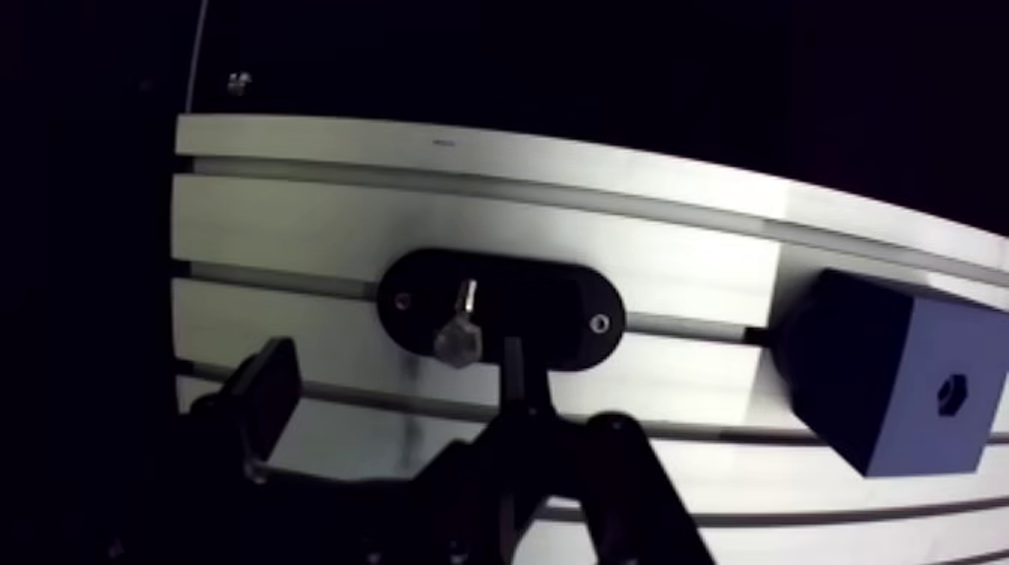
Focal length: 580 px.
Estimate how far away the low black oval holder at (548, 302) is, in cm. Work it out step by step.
Physical size: about 10.4 cm
Opposite edges: (377, 296), (624, 323)
Size in pixels = sqrt((624 - 377)^2 + (323 - 296)^2) = 248 px
Depth = focal length * physical size / size in pixels = 580 * 10.4 / 248 = 24.3 cm
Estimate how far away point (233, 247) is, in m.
0.24
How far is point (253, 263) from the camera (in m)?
0.24
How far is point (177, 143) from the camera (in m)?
0.23
